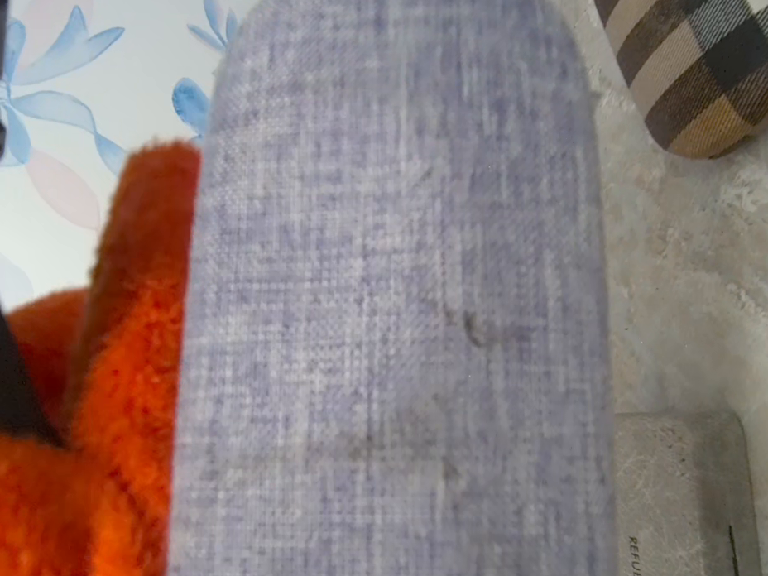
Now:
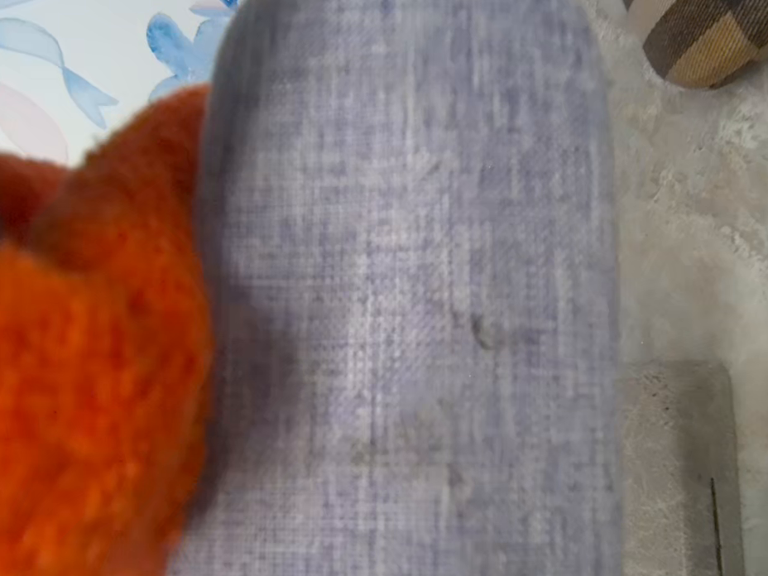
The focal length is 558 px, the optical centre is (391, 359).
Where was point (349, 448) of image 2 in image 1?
moved
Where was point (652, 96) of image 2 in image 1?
[656, 159]
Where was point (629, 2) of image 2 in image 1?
[630, 78]
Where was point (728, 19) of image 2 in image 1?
[723, 101]
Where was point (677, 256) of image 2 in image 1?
[687, 310]
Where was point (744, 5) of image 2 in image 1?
[736, 89]
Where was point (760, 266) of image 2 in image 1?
[766, 322]
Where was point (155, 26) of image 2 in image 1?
[180, 91]
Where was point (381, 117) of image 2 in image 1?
moved
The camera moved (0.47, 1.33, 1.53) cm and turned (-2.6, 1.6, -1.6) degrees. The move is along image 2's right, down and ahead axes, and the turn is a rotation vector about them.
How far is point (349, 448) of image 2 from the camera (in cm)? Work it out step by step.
In image 1: it moved, so can't triangulate
Depth by eye ~ 6.2 cm
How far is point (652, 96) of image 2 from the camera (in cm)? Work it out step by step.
In image 1: (656, 159)
Lens distortion: small, but non-square pixels can throw off triangulation
Depth by eye ~ 26.0 cm
